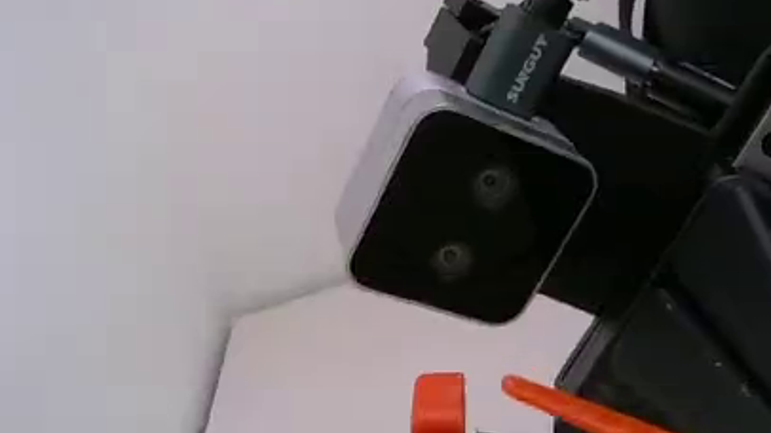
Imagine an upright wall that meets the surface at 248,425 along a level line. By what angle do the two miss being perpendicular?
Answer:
0°
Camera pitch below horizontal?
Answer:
23°
